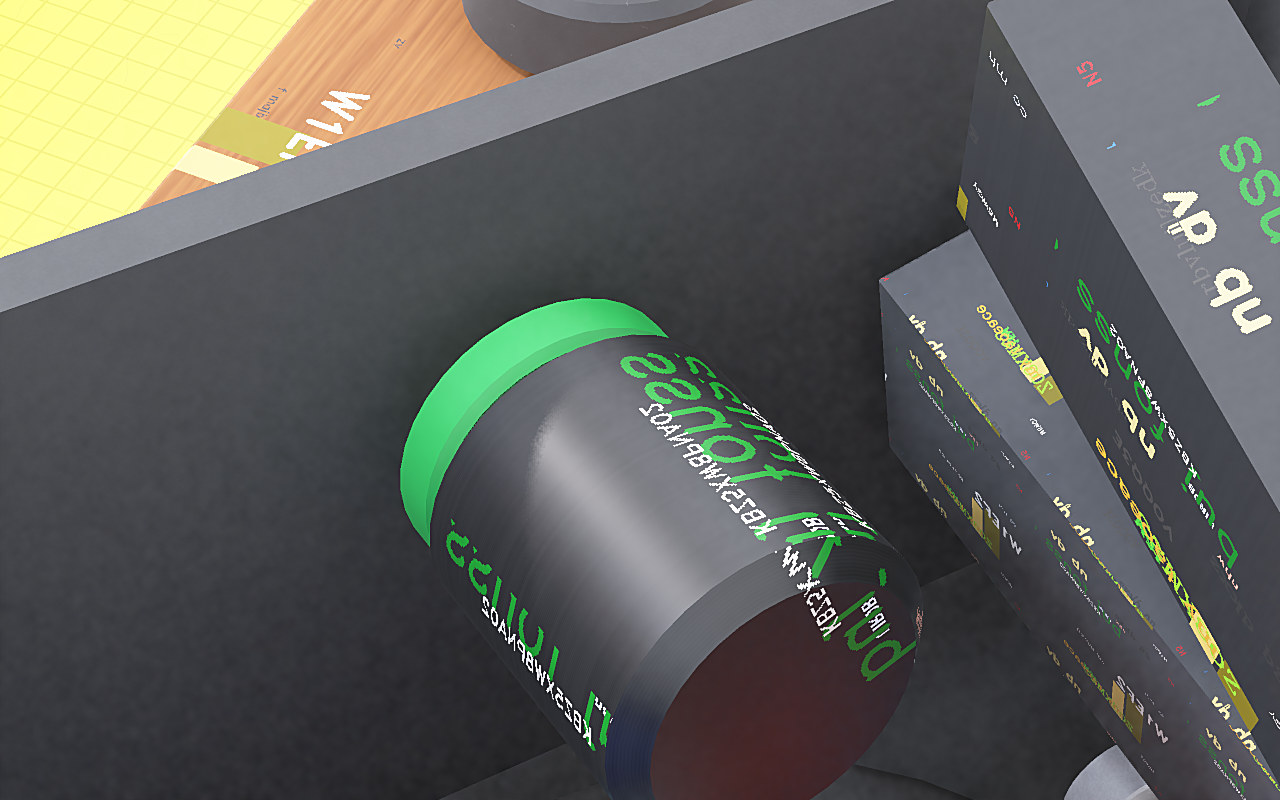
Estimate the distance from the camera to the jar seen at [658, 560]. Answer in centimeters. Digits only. 50.6
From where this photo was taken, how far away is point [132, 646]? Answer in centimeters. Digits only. 59.9
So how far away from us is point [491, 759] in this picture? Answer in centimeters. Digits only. 70.4
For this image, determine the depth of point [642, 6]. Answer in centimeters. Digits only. 86.7
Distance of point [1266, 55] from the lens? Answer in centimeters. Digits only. 65.1
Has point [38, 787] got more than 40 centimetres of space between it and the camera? Yes
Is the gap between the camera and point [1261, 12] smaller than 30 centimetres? No
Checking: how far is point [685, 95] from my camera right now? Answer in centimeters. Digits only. 57.0
